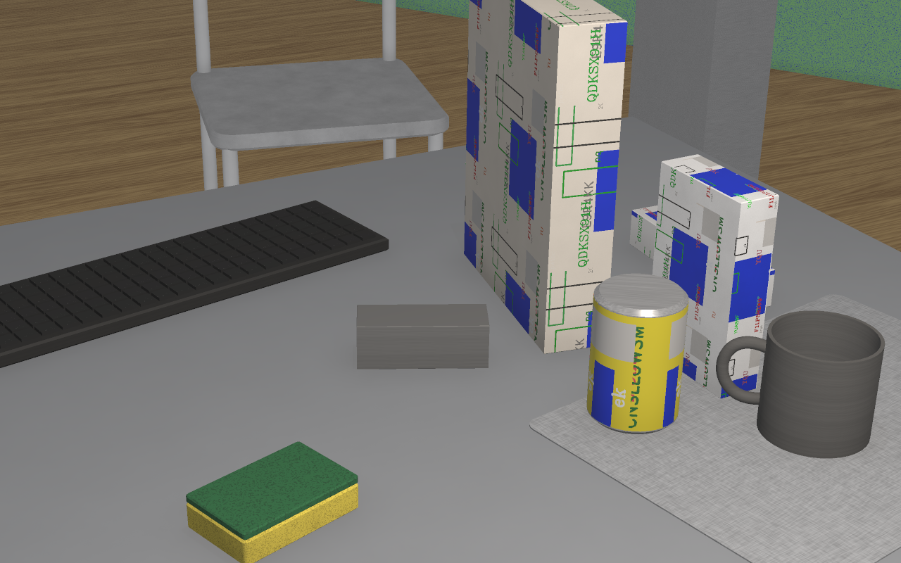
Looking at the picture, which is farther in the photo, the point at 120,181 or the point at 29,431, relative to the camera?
the point at 120,181

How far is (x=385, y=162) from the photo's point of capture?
1.707m

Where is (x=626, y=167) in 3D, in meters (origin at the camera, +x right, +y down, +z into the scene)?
(0.205, -0.133, 1.706)

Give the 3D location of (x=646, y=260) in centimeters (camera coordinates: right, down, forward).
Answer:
(19.6, -2.1, 146.7)

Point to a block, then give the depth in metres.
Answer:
[422,336], 1.243 metres

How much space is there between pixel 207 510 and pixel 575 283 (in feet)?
1.328

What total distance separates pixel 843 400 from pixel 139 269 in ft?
2.178

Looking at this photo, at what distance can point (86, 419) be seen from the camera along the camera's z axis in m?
1.172

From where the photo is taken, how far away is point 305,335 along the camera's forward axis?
1.309m

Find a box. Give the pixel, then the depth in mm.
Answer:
[543,158], 1226 mm

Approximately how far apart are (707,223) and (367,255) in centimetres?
40.6

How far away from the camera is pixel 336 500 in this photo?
1.041m

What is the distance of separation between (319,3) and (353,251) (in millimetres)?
3907

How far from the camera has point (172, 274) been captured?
4.554ft

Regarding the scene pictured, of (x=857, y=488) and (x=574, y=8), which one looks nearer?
(x=857, y=488)

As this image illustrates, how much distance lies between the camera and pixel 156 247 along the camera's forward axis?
1.438m

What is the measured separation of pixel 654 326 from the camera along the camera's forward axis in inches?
43.93

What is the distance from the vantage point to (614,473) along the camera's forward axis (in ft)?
3.635

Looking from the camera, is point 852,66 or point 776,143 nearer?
point 776,143
